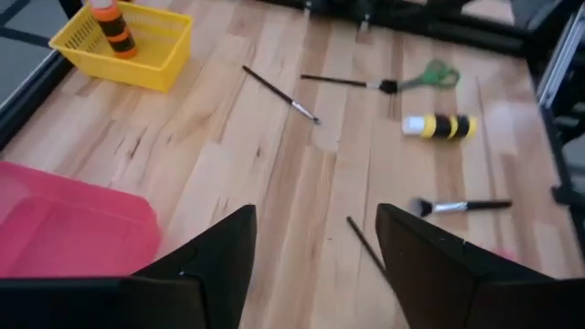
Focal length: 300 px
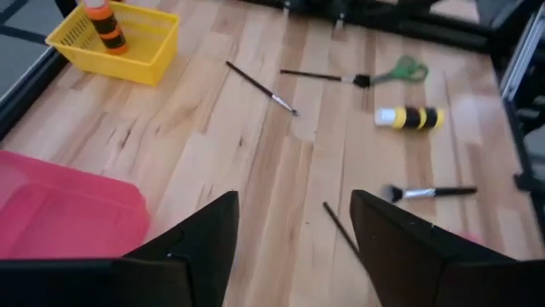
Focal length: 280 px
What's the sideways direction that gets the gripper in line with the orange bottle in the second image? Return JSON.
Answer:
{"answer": "left"}
